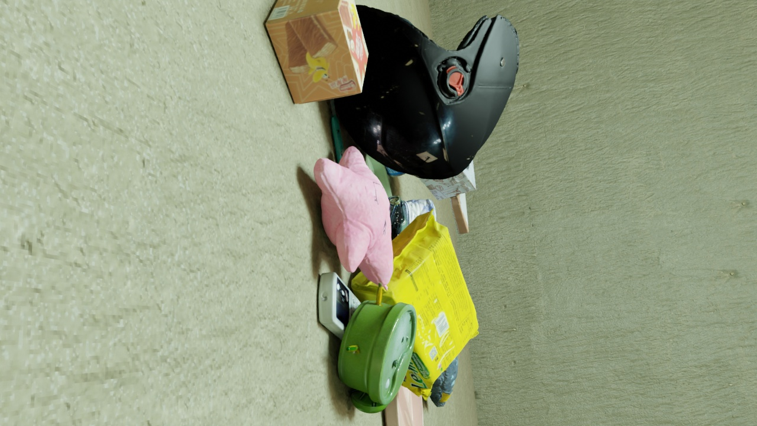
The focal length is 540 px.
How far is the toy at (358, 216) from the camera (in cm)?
65.8
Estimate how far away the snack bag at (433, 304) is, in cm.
77.3
